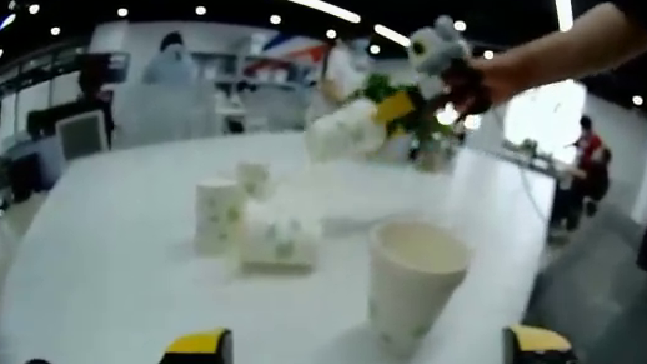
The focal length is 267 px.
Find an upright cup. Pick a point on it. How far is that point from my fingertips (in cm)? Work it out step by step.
Where the fingertips would meet: at (356, 321), depth ≈ 12.4 cm
Upright cup: at (416, 280), depth ≈ 15.9 cm
Ahead = object depth - fingertip depth = 15.9 - 12.4 = 3.5 cm
Right of the fingertips ≈ 3.6 cm
Down from the fingertips ≈ -1.2 cm
Distance = sqrt(ahead^2 + right^2 + down^2) = sqrt(3.5^2 + 3.6^2 + (-1.2)^2) = 5.2 cm
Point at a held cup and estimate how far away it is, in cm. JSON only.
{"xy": [343, 130], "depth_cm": 30.0}
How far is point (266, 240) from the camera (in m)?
0.251
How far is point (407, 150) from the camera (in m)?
0.906
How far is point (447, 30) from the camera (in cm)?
29.3
